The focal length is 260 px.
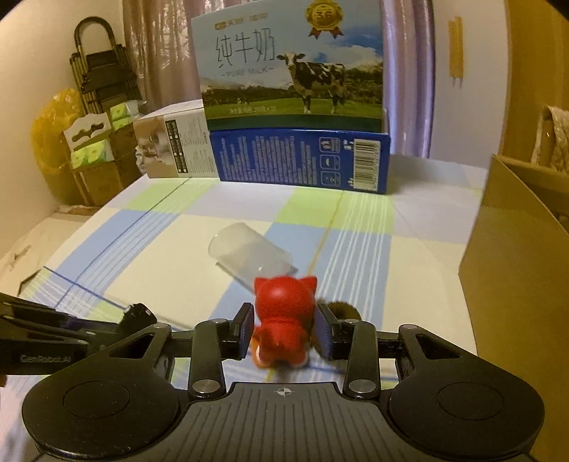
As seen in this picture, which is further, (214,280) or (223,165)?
(223,165)

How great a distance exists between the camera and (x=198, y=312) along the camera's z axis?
228 millimetres

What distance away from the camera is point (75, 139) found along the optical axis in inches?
35.61

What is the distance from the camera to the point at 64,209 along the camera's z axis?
104.3 cm

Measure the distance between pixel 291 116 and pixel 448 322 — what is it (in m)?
0.31

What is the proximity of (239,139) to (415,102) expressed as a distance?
102.9cm

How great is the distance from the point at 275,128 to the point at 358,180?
0.14 m

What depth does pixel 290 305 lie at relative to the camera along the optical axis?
0.506 feet

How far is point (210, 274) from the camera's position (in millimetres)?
267

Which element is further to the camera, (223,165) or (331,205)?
(223,165)

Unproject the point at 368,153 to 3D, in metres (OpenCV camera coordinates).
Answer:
(0.114, -0.122, 0.328)

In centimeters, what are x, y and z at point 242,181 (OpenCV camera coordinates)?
(-6.8, -10.3, 42.4)

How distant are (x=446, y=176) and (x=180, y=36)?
59.55 inches

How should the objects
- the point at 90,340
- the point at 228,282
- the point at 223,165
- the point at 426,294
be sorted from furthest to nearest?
the point at 223,165, the point at 228,282, the point at 426,294, the point at 90,340

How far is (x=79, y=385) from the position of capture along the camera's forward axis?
43 millimetres

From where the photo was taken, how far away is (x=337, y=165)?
0.35 m

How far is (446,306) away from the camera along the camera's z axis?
0.20 metres
